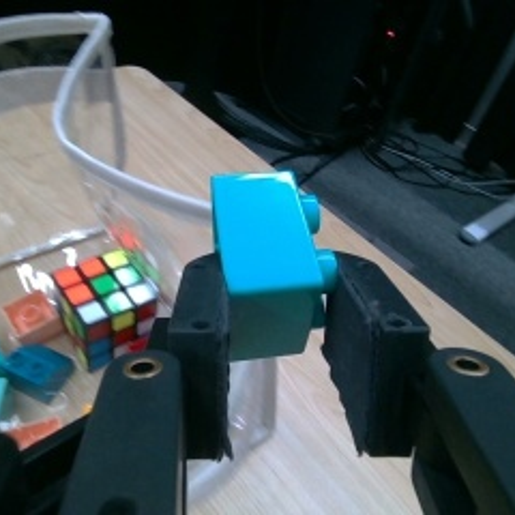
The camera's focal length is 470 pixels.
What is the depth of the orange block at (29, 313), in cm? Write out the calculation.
Real size: about 3.7 cm
Edges: (21, 297), (43, 341)
Size in pixels = sqrt((43 - 21)^2 + (341 - 297)^2) = 49 px
Distance = focal length * real size / size in pixels = 470 * 3.7 / 49 = 35.5 cm
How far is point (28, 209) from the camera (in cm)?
44.7
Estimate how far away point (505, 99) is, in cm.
181.4
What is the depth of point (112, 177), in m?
0.194
